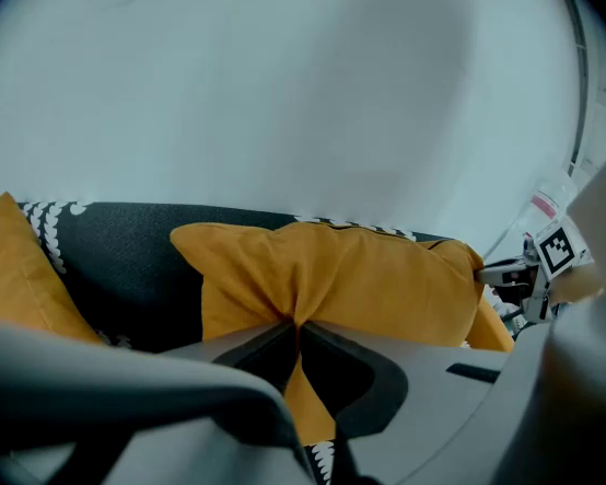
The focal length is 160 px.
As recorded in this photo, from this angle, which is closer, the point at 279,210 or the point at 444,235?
the point at 279,210

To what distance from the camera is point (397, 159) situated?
0.241 metres

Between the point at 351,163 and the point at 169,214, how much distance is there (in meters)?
0.275

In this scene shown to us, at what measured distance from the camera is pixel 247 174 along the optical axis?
0.206m

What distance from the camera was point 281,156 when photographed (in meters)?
0.201

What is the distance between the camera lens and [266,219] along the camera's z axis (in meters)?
0.240

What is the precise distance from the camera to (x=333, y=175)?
23.7 cm

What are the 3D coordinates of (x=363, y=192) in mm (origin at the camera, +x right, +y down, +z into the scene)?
(104, -86, 268)

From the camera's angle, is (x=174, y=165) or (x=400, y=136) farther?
(x=400, y=136)

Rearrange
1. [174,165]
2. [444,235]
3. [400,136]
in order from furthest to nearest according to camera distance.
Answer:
[444,235] → [400,136] → [174,165]

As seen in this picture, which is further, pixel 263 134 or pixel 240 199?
pixel 240 199

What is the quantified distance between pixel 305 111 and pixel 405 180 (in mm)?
216

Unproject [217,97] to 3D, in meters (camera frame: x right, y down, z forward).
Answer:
(-0.094, -0.163, 0.136)

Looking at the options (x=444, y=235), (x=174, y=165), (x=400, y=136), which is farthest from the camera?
(x=444, y=235)

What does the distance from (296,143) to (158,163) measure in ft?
0.611

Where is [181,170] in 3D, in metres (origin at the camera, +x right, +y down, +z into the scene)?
(-0.159, -0.096, 0.175)

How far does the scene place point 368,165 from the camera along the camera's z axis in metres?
0.239

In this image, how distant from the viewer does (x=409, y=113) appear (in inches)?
7.52

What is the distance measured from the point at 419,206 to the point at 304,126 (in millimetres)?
301

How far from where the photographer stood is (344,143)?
20.9cm

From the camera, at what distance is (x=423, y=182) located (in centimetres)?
28.4

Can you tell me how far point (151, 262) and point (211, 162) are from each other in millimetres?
152

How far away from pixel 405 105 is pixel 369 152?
0.095 metres
